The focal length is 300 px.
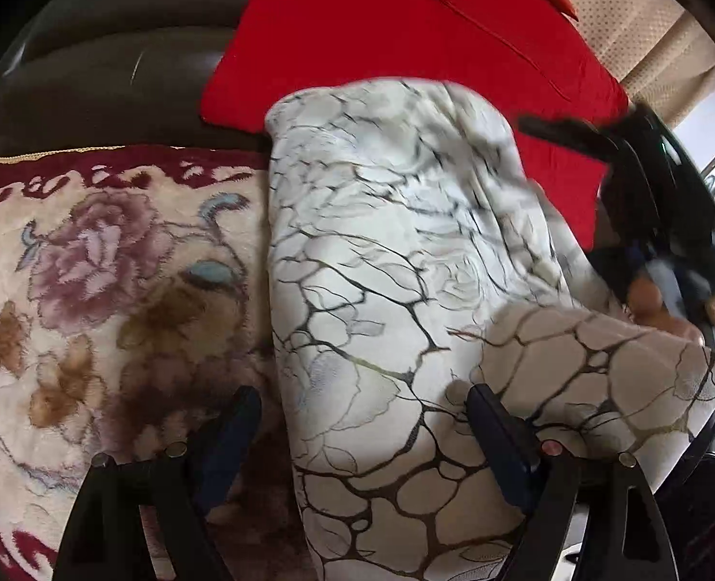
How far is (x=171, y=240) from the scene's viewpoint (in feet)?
0.608

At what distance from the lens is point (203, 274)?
17.8cm

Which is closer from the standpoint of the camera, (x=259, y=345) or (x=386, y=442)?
(x=386, y=442)

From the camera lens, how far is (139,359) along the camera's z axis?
0.134m

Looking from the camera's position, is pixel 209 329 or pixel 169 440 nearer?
pixel 169 440

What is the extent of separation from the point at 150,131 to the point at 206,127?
0.072 metres

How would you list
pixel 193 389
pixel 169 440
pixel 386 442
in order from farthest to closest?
pixel 193 389, pixel 169 440, pixel 386 442

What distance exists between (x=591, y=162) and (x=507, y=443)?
0.782m

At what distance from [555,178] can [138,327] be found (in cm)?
69.1

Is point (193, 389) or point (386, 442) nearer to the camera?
point (386, 442)

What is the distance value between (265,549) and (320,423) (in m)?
0.085

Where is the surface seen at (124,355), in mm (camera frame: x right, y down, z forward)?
(-139, 36, 132)

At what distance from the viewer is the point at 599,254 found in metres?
0.147

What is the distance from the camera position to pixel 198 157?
9.96 inches

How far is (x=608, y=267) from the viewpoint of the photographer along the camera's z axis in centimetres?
14.2

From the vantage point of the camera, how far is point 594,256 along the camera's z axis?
0.150 meters

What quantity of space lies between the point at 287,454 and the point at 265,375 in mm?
46

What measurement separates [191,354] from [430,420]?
0.131 metres

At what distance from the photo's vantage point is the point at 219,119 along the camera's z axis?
268 millimetres

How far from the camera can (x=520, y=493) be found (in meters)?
0.057

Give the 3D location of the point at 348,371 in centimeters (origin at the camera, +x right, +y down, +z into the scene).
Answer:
(-0.3, 3.0, 10.7)

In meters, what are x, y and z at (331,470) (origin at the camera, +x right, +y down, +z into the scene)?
(-0.010, 0.065, 0.092)

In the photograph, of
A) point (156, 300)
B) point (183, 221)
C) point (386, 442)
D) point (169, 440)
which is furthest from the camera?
point (183, 221)
